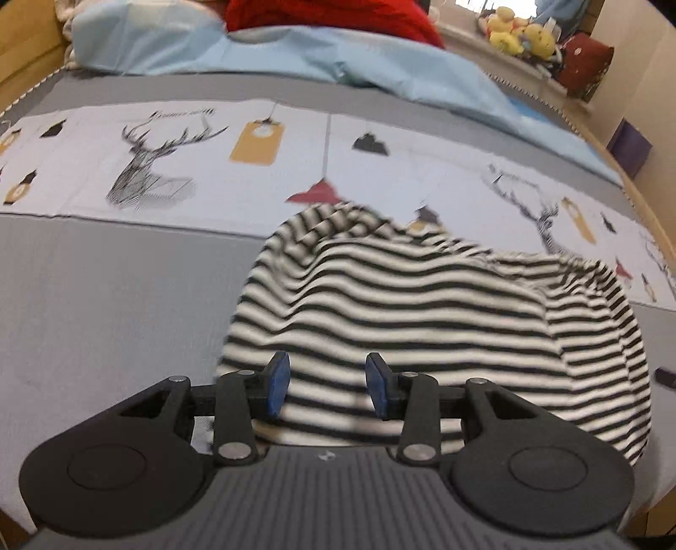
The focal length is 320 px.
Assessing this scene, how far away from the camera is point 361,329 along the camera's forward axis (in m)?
0.205

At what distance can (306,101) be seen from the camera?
1.710ft

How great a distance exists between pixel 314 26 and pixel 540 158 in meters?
0.642

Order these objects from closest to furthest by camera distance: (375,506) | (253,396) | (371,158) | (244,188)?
(375,506), (253,396), (244,188), (371,158)

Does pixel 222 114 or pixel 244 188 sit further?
pixel 222 114

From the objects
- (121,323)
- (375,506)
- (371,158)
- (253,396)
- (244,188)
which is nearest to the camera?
(375,506)

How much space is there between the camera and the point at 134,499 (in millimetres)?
39

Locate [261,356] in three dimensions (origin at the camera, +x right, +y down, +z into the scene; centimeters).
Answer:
(-4.3, 4.5, 18.8)

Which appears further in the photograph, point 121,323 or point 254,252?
point 254,252

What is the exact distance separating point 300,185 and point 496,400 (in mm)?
346

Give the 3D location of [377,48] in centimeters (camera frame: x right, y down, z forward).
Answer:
(11.2, -55.0, 57.3)

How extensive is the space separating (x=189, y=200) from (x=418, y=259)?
0.263 metres

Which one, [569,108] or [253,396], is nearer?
[253,396]

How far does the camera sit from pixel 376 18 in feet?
1.752

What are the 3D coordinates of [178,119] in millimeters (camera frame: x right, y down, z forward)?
(-254, -277, 429)

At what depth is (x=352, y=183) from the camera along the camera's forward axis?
0.395 metres

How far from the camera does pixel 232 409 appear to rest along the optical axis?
76 mm

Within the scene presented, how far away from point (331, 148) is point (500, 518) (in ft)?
1.538

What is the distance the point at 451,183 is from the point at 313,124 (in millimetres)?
244

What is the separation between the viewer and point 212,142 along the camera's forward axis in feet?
1.318

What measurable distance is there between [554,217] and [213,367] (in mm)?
593

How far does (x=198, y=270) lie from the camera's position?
0.286 metres

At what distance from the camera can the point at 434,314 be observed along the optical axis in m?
0.221
